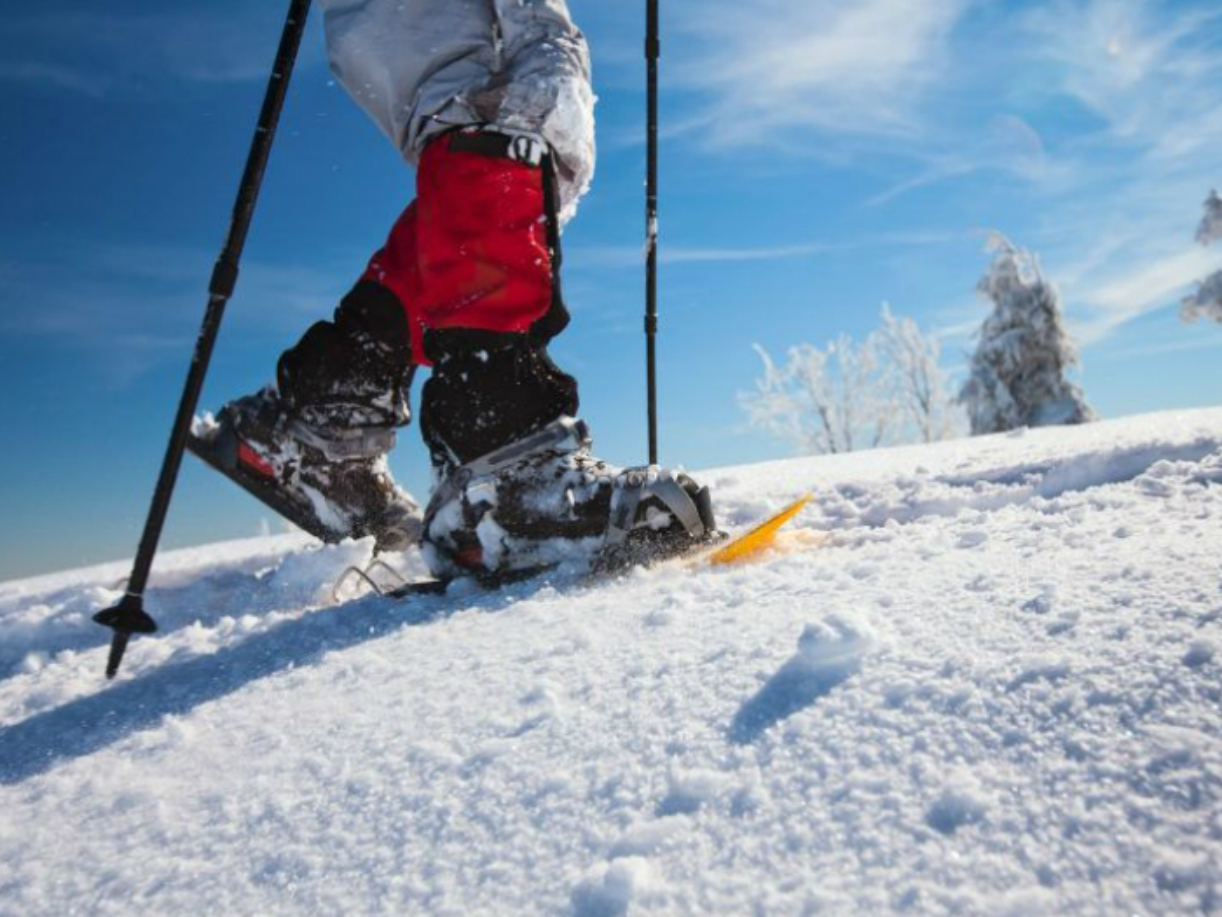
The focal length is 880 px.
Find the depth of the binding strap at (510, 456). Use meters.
Somewhere near 0.887 meters.
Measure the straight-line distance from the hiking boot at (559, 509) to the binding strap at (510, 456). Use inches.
Close to 2.9 inches.
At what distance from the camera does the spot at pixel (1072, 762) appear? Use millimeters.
Estimated at 409 millimeters.
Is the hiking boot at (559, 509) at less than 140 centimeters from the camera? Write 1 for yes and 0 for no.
1
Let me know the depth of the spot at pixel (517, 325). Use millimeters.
882 millimeters.
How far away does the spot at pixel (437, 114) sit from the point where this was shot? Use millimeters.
888 millimeters, roughly.
